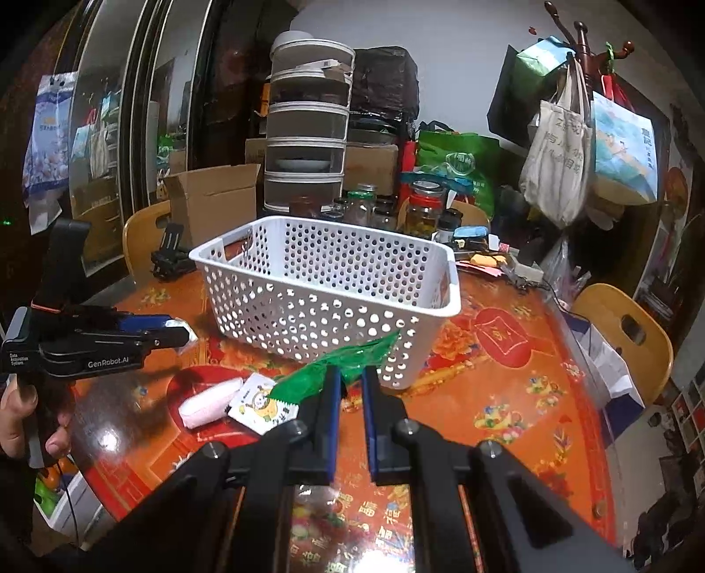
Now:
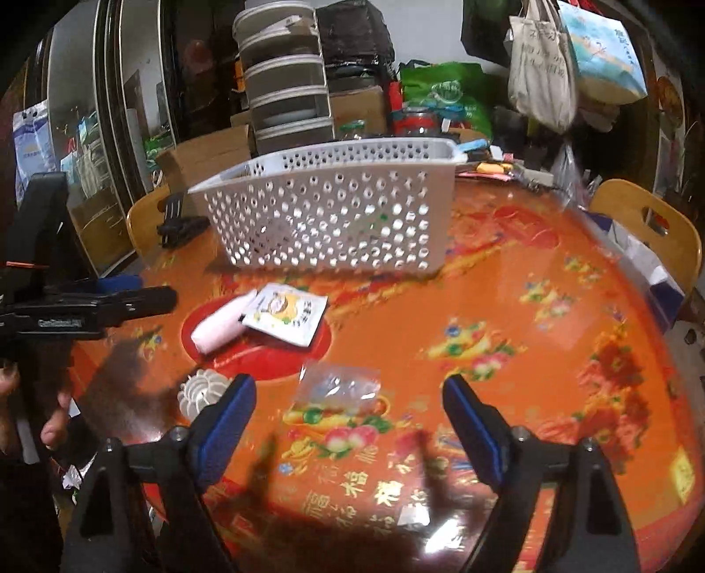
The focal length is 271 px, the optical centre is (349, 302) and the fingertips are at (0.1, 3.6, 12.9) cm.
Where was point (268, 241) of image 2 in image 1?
[258, 328]
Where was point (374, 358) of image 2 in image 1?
[337, 464]
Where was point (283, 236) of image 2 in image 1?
[274, 330]
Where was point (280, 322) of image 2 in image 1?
[261, 419]
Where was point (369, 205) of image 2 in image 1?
[359, 331]
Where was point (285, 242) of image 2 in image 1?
[274, 335]
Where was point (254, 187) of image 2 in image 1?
[254, 281]
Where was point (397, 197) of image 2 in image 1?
[386, 331]
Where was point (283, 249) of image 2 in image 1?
[271, 339]
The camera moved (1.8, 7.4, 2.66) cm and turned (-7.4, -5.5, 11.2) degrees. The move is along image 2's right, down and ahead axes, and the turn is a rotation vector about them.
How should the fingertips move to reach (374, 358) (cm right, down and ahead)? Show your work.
In image 1: (337, 464)
Lens distortion: too large to triangulate
Depth by eye ~ 20.6 cm
Right of the camera = (x - centre x) * depth / focal length = (374 - 349) * 20.6 / 271 = 1.9 cm
Down from the camera = (y - centre y) * depth / focal length = (358 - 302) * 20.6 / 271 = 4.3 cm
Offset = (right, down, depth) - fingertips = (1.9, 4.3, 20.6) - (0.1, 3.6, 12.9) = (1.8, 0.7, 7.7) cm
If I closed now, would that point be between the fingertips? no
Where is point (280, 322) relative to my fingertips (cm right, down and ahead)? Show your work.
In image 1: (261, 419)
Lens distortion: too large to triangulate
Depth by eye ~ 22.1 cm
Right of the camera ~ -5.8 cm
Down from the camera ~ 1.7 cm
Offset = (right, down, depth) - fingertips = (-5.8, 1.7, 22.1) - (0.1, 3.6, 12.9) = (-5.9, -1.9, 9.2) cm
If I closed now, would that point be between the fingertips? no
